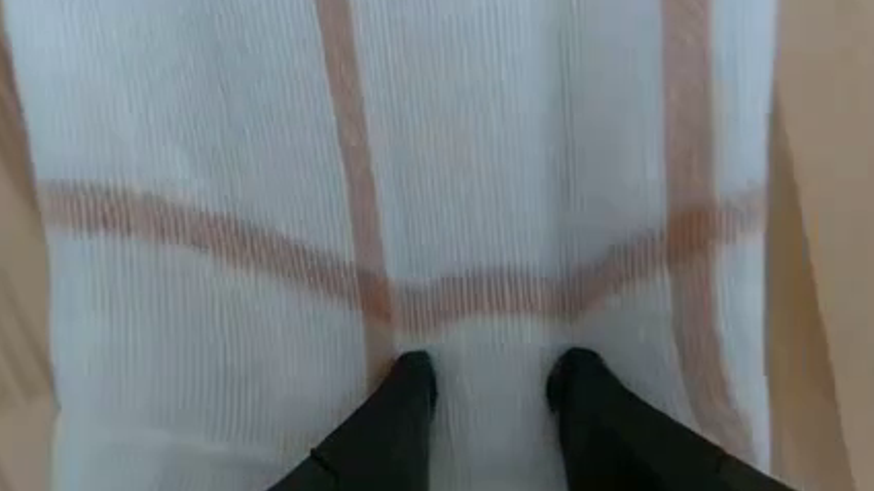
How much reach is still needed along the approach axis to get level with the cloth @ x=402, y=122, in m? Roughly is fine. 0.01m.
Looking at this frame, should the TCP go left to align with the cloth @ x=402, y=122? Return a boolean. True
